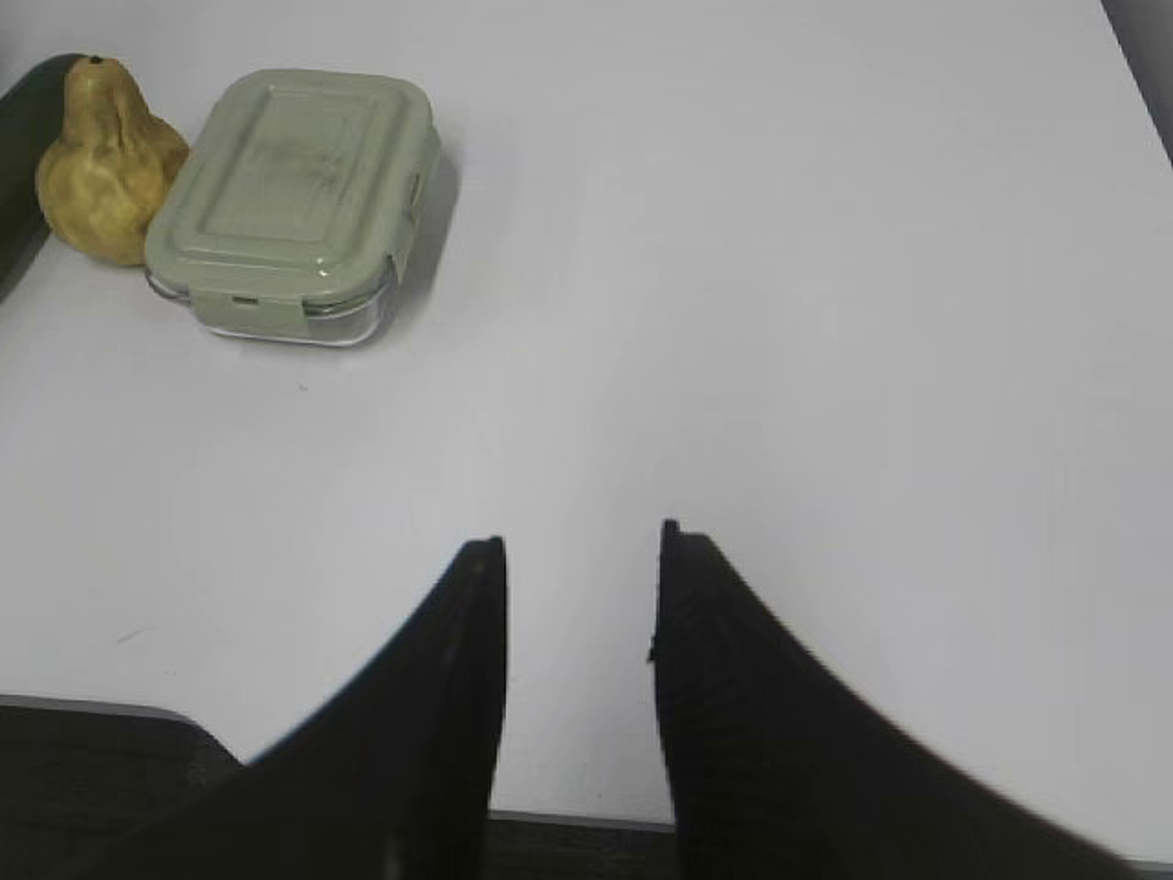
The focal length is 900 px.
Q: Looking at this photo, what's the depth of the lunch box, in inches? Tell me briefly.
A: I'd estimate 15.0 inches.
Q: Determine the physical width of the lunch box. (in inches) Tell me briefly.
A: Around 4.1 inches across.
